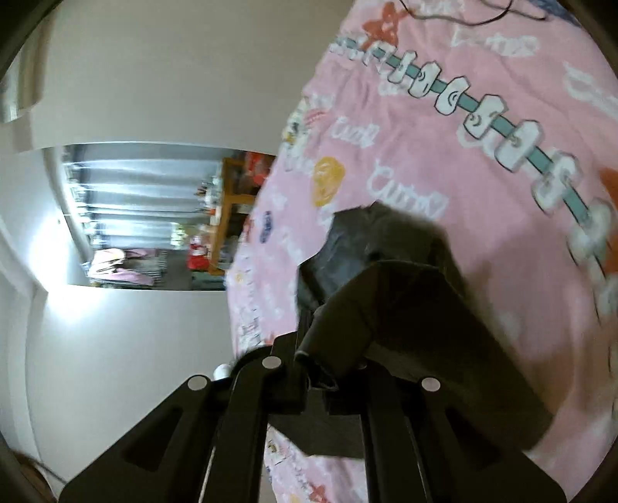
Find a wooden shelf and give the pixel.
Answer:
(231, 209)

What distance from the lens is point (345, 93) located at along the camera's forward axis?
1.371 ft

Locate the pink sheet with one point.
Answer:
[443,154]

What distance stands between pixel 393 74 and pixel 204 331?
7.277 ft

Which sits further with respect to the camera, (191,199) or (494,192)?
(191,199)

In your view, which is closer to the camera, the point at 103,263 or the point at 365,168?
the point at 365,168

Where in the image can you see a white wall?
(135, 77)

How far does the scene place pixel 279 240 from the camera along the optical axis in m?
0.689

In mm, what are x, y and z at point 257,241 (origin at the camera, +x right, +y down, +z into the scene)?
(-195, -57, 870)

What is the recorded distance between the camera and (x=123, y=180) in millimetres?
1693

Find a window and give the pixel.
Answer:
(146, 216)

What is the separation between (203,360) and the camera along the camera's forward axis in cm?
180.6

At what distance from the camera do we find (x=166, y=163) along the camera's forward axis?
5.750 feet

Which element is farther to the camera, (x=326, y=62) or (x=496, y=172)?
(x=326, y=62)

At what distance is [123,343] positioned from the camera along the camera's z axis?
1.478m

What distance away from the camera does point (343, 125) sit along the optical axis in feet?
1.420

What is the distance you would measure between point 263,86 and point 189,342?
6.604ft

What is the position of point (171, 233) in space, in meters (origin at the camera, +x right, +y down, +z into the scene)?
(-1.588, -0.262, 2.419)

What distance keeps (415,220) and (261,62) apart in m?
1.212

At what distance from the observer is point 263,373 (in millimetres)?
74

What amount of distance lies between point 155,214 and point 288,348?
8.773 ft
